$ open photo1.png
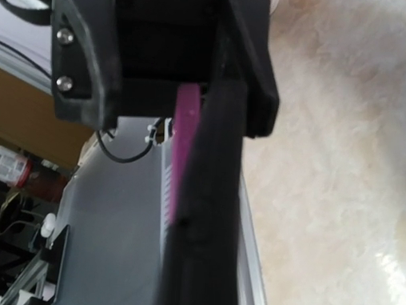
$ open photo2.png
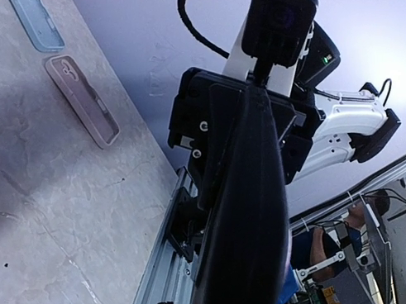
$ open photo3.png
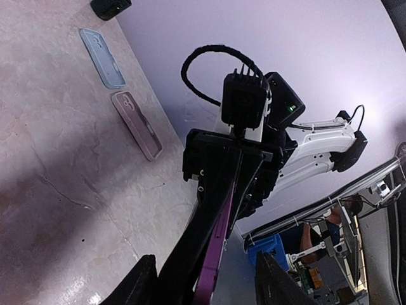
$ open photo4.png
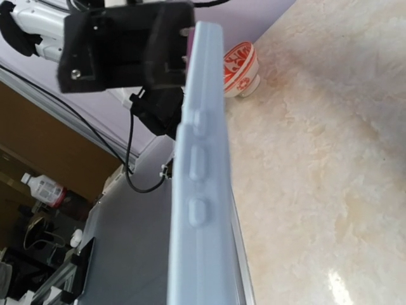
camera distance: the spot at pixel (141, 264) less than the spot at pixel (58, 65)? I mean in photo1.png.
no
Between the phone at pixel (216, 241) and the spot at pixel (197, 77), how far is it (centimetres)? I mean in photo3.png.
roughly 65.8 cm
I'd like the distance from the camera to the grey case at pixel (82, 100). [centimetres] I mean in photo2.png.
roughly 39.6 cm
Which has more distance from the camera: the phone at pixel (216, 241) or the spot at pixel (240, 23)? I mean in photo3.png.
the spot at pixel (240, 23)
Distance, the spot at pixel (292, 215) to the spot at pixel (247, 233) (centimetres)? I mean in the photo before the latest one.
roughly 17.8 cm
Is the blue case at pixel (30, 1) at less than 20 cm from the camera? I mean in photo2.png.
no
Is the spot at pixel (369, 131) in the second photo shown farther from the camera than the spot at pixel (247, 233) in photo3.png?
no
